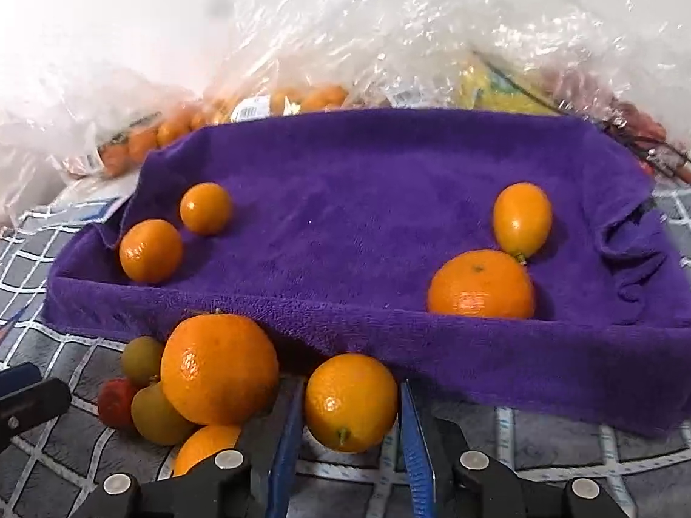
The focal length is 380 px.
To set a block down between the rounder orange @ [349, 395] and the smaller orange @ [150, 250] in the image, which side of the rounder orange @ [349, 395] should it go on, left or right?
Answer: left
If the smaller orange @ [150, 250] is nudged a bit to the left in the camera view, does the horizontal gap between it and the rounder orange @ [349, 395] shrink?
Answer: no
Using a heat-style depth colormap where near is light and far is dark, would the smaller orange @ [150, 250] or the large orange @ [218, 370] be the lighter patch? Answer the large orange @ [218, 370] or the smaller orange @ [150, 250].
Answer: the large orange
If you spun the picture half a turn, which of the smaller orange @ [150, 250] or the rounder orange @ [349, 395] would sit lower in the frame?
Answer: the smaller orange
